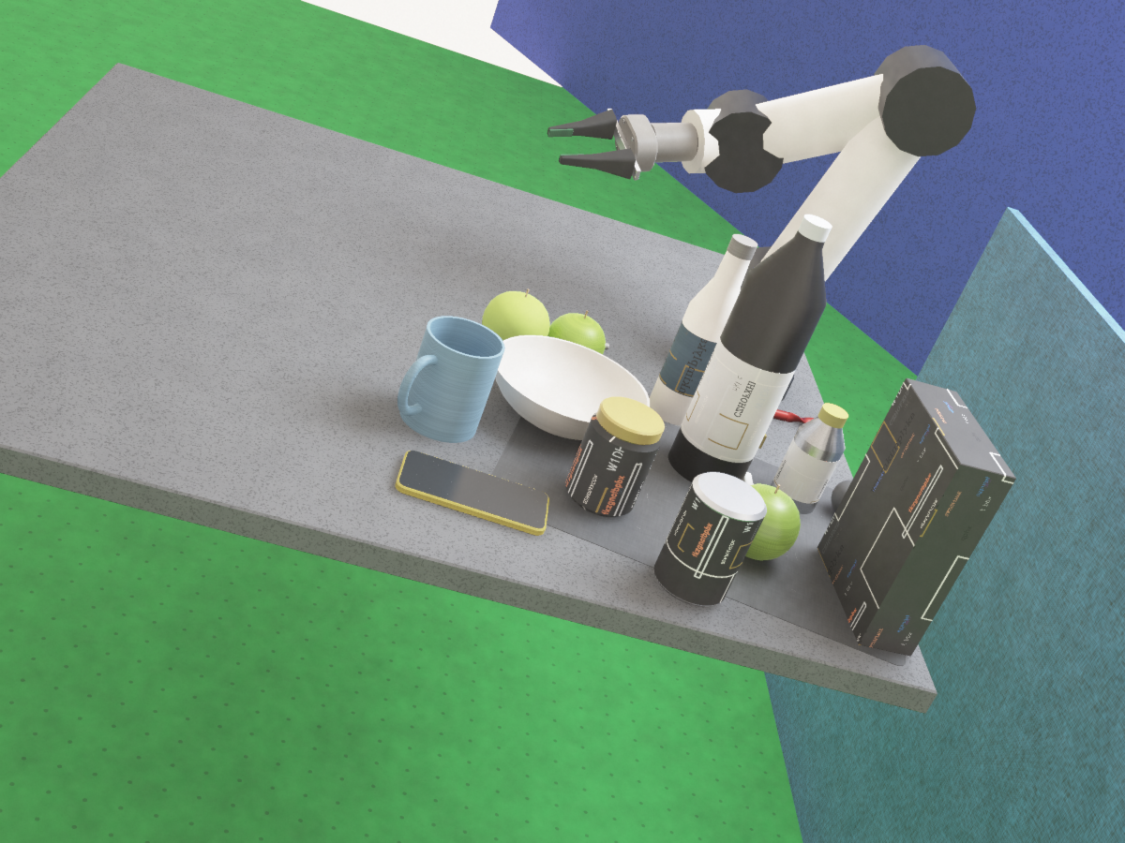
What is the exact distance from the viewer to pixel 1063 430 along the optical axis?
5.913ft

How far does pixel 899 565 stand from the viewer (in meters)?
1.27

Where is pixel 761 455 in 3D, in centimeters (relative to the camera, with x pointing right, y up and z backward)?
(23.5, -4.0, -159.6)

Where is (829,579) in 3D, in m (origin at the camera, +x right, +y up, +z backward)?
(0.277, -0.164, -1.402)

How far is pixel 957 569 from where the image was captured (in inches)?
50.23

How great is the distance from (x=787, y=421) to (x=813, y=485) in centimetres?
22.7

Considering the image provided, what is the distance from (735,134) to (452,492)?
64.7cm

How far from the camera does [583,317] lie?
159.6cm

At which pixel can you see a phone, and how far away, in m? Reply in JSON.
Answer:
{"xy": [473, 493], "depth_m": 1.301}

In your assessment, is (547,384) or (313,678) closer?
(547,384)

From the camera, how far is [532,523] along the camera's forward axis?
1.29 meters

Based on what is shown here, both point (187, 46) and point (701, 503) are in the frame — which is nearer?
point (701, 503)

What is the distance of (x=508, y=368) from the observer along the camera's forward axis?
1.52 m

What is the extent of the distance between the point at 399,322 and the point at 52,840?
0.83 meters

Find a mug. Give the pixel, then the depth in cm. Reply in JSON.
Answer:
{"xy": [450, 379], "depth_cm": 134.5}

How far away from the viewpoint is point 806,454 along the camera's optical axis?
147.1cm

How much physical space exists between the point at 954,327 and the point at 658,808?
91.8 cm

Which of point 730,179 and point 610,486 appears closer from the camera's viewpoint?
point 610,486

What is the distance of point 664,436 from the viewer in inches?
61.11
